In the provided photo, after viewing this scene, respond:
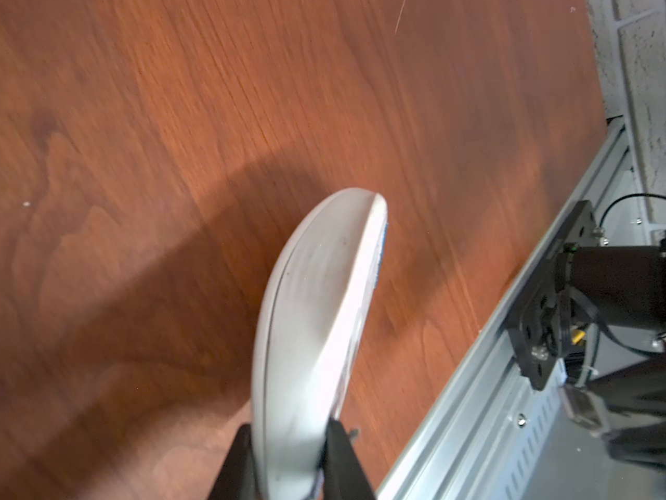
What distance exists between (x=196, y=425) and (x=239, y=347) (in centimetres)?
2.9

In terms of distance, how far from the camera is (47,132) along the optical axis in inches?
3.68

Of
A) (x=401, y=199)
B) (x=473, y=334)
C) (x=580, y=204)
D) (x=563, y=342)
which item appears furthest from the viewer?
(x=580, y=204)

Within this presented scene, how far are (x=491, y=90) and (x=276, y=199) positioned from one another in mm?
214

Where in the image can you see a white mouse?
(314, 302)

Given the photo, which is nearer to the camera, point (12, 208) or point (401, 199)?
point (12, 208)

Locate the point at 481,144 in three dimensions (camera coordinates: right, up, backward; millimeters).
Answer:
(105, 72, -265)

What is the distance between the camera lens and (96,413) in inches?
4.08

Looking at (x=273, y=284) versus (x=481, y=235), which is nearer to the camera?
(x=273, y=284)

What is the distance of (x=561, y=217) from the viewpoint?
36.7cm

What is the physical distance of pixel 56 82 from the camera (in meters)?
0.095

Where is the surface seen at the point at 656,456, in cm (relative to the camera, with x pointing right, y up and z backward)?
(11.5, -6.9, -14.3)

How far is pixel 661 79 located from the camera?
48.0 centimetres

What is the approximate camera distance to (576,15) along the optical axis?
15.80 inches

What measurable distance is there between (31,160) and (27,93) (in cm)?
1.8

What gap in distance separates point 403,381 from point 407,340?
0.069ft

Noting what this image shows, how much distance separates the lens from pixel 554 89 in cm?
35.9

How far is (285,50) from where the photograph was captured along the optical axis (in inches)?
5.90
